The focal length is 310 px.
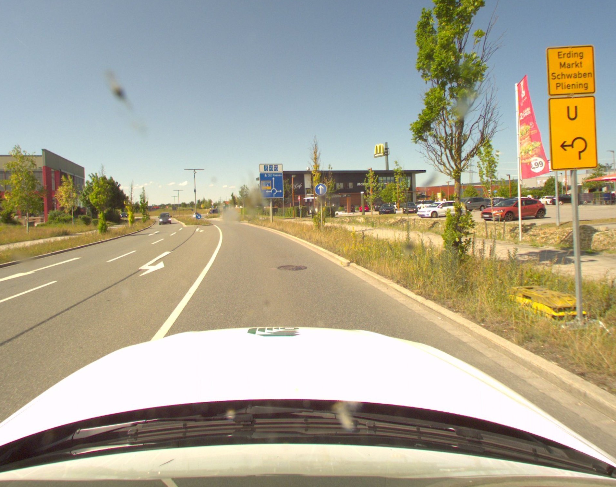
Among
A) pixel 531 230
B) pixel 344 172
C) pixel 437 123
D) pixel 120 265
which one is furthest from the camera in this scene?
pixel 344 172

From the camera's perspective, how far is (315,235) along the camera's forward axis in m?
14.1

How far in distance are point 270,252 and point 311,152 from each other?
26.0 ft

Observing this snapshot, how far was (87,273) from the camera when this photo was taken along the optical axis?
25.8ft

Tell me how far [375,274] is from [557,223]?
18002 mm

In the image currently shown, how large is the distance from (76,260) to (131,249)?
8.60 ft

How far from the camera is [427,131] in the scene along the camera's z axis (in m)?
6.36

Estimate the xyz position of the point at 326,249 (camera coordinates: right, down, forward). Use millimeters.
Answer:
(549, 190, 11002)

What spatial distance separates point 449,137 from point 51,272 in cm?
1083

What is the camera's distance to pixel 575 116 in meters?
4.24

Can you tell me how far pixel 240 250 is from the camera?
11864 mm

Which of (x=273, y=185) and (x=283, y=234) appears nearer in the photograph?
(x=283, y=234)

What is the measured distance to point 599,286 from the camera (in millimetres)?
5225

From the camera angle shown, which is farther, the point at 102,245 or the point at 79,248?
the point at 102,245

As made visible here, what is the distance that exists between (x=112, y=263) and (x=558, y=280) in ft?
35.7

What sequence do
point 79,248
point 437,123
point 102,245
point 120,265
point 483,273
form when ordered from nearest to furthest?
point 483,273 < point 437,123 < point 120,265 < point 79,248 < point 102,245

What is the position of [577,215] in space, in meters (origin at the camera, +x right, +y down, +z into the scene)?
(18.69, -2.09, 24.63)

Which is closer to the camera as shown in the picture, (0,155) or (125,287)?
(125,287)

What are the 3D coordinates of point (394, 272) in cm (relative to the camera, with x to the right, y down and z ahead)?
(166, 54, 658)

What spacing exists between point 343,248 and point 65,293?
7.96 meters

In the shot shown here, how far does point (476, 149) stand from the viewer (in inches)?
250

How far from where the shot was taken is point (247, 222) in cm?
3706

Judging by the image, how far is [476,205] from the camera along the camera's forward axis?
133ft
